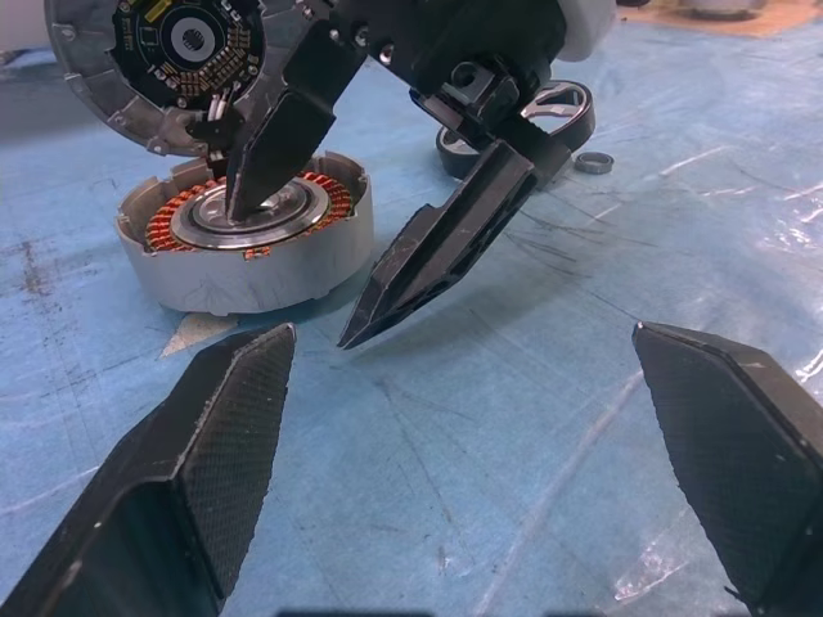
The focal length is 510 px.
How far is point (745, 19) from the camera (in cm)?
54.8
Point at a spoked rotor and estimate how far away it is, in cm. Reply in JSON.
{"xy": [572, 113], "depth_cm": 24.4}
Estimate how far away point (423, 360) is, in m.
0.161
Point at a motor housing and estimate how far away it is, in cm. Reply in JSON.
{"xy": [265, 275], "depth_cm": 16.4}
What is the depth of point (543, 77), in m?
0.138
